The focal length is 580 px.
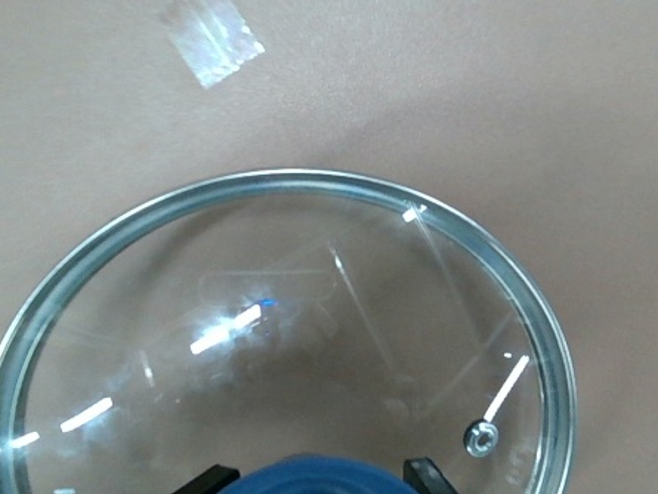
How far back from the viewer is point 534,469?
0.190 m

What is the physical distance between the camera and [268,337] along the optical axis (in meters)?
0.192

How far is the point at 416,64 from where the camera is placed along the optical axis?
0.647ft

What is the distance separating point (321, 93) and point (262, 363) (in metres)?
0.094

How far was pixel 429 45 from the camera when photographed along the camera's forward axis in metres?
0.196

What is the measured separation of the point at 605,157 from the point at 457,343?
0.290 feet

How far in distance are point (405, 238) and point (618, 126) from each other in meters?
0.092

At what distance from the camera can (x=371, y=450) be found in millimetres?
200

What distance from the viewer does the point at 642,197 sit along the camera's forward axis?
8.24 inches

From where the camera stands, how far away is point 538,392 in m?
0.197

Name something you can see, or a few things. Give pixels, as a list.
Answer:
- clear glass lid (278, 346)

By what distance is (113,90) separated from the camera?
19.5cm

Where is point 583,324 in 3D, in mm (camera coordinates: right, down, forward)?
(99, 30, 217)

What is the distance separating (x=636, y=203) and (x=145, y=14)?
18.6 cm

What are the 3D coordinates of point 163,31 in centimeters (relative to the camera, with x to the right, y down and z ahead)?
(-5.4, -7.1, 19.2)

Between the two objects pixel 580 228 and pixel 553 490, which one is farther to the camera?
pixel 580 228
